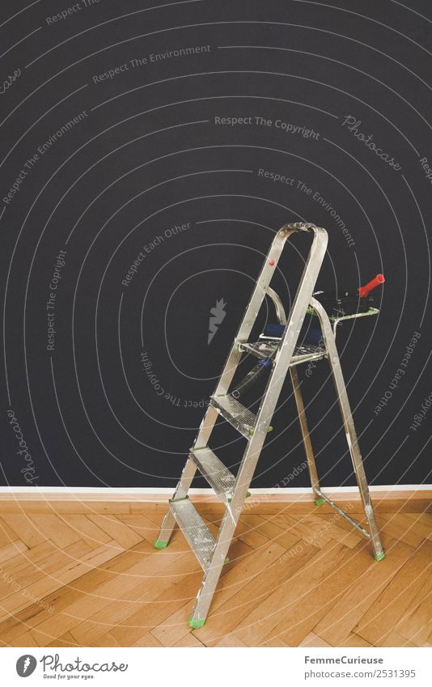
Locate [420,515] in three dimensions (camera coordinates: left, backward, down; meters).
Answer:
(-0.89, -1.97, 0.75)

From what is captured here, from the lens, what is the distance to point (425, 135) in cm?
172

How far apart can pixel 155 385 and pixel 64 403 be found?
1.29ft

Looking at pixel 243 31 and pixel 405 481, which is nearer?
pixel 243 31

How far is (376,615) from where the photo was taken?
1.46 meters

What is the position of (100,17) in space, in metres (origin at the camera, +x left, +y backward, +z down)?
(0.41, -1.60, -1.15)

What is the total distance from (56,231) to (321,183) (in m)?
1.04

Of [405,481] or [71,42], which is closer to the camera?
[71,42]

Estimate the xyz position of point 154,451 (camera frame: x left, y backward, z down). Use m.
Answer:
(0.26, -1.95, 0.47)

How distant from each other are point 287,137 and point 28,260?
1.10 m

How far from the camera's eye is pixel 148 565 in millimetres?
1679

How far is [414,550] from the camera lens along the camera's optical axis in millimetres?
1749

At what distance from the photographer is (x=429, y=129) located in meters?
1.71

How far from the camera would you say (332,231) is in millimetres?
1777

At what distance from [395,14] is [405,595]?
2025 millimetres

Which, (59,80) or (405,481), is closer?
(59,80)

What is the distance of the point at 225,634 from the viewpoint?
4.55 ft

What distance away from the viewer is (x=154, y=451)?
195 centimetres

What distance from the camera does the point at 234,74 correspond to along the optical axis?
1.64 m

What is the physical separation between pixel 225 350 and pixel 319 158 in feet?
2.71

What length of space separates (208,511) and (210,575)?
1.75 ft
